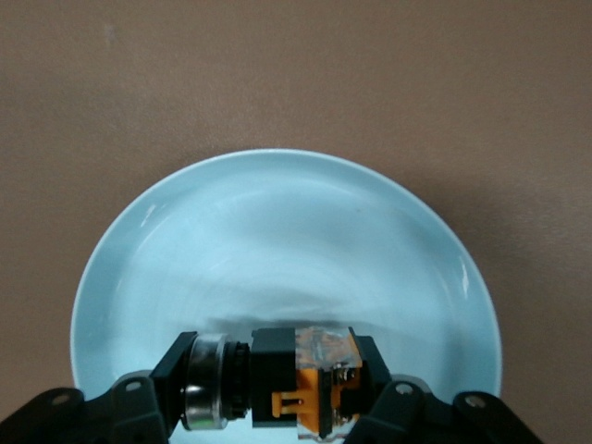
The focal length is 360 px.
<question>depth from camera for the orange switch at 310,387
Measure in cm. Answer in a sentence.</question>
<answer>The z-distance from the camera to the orange switch at 310,387 is 12.6 centimetres.</answer>
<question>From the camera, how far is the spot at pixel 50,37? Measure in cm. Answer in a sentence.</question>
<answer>Along the camera's viewing axis, the spot at pixel 50,37 is 15.8 centimetres out.</answer>
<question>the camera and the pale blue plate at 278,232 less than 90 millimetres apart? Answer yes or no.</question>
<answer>No.</answer>
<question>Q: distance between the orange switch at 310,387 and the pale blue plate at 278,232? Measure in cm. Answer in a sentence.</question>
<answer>The actual distance between the orange switch at 310,387 and the pale blue plate at 278,232 is close to 6.2 centimetres.</answer>
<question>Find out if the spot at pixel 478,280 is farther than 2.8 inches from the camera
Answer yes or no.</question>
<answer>Yes.</answer>
